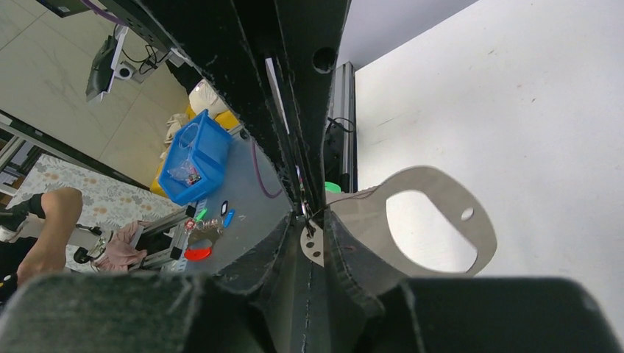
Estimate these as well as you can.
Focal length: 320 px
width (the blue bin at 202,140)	9.6 inches
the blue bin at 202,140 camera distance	34.1 inches
